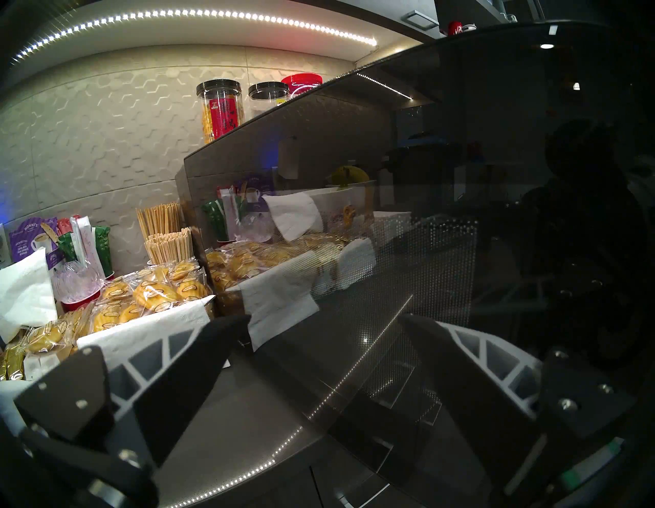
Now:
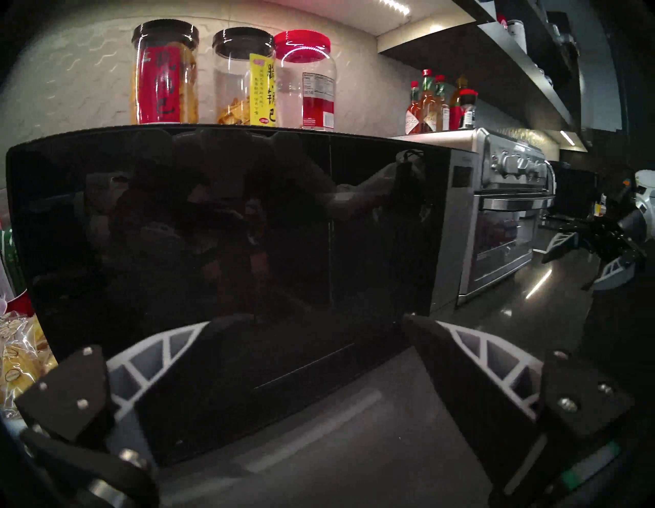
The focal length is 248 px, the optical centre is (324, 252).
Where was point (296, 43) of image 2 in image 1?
[299, 84]
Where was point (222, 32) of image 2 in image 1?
[255, 86]
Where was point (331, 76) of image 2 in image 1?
hidden
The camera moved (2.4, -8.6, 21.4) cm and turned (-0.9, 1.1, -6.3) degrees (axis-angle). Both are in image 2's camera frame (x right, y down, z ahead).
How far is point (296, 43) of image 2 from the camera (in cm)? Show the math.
Same point in image 1: (299, 84)
Lens distortion: too large to triangulate
Depth ≈ 41.2 cm
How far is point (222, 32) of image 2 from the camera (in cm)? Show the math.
Same point in image 1: (255, 86)
Lens distortion: too large to triangulate
Depth ≈ 29.6 cm
